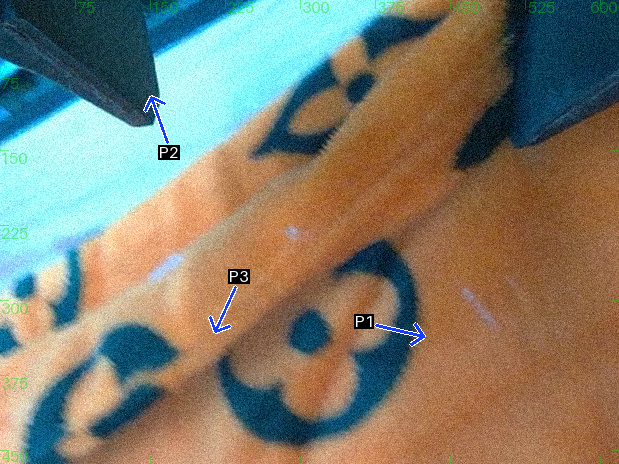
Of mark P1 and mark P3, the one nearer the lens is mark P1.
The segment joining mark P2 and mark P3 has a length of 68 millimetres.
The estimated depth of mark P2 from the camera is 146 millimetres.
